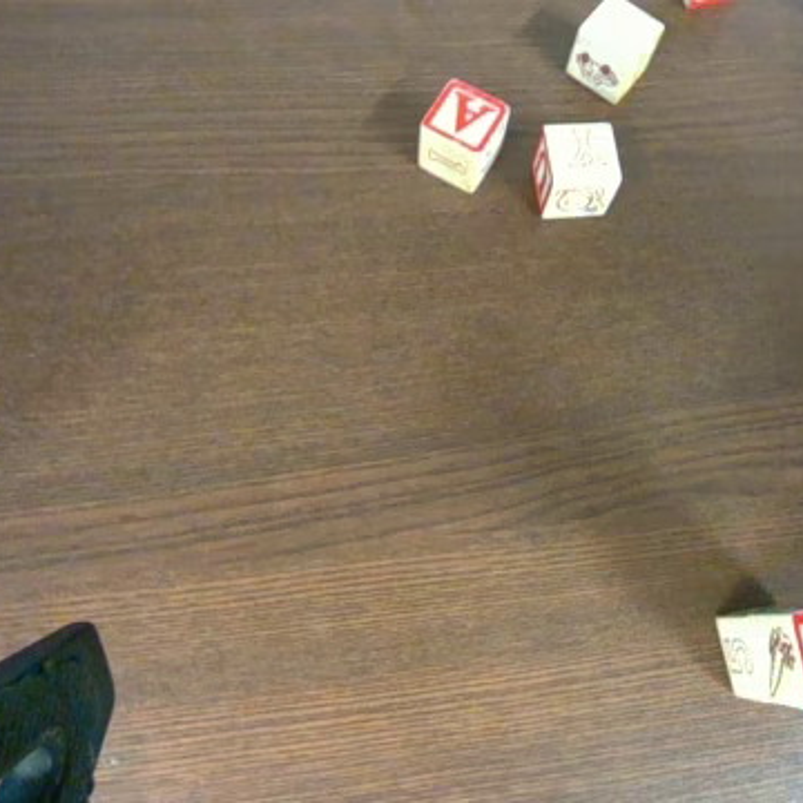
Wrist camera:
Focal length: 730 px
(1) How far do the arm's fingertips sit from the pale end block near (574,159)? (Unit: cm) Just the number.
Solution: 26.2
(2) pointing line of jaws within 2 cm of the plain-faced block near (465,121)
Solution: No.
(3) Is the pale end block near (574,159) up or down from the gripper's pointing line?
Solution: up
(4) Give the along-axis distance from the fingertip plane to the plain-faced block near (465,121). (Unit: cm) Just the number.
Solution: 26.3
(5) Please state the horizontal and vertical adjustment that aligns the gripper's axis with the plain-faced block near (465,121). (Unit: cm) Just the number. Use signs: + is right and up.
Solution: -0.2, 4.4
